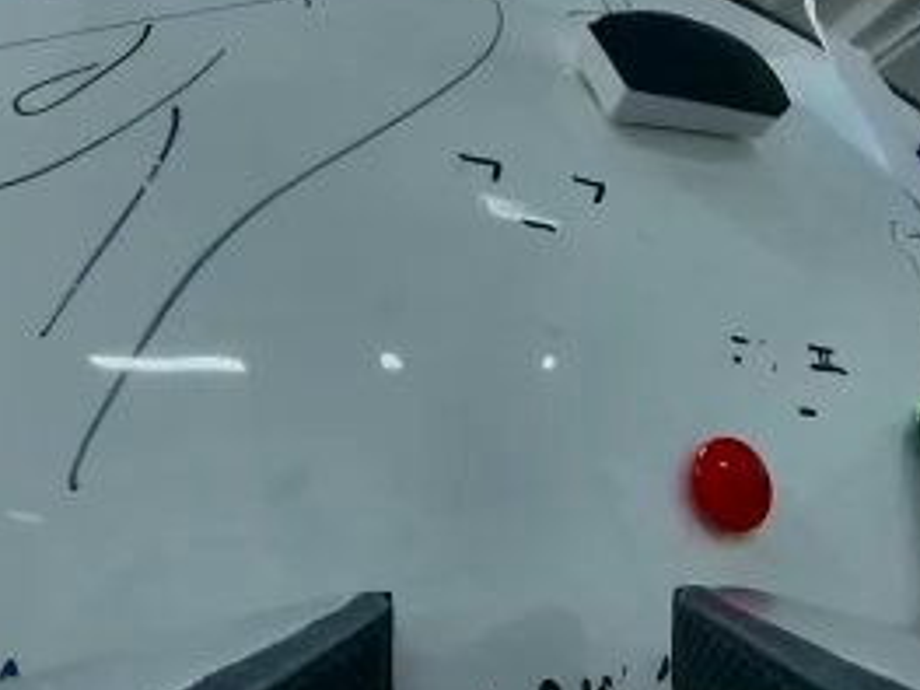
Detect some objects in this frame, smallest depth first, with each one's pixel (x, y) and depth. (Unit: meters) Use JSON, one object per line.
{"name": "red round magnet", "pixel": [732, 488], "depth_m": 0.152}
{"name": "whiteboard eraser", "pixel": [645, 68], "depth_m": 0.222}

